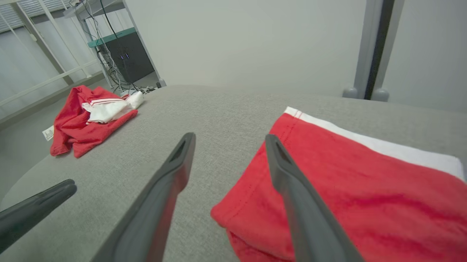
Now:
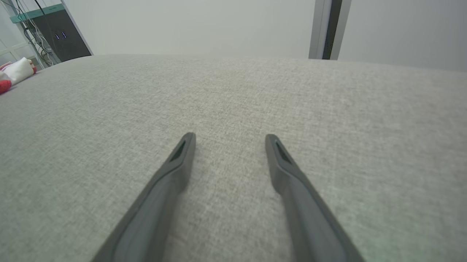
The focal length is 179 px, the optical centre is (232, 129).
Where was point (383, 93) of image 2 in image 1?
[411, 138]
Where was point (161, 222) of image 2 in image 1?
on the gripper
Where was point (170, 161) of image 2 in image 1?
on the gripper
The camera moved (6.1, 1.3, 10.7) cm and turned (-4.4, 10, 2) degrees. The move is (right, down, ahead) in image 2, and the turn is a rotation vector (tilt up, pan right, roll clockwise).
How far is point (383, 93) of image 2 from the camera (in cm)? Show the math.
Match in image 1: (411, 138)
Lens distortion: too large to triangulate
Depth by eye: about 12.7 cm
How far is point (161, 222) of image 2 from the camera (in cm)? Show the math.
Match in image 1: it moves with the camera, so can't triangulate
Depth by eye: about 6.4 cm
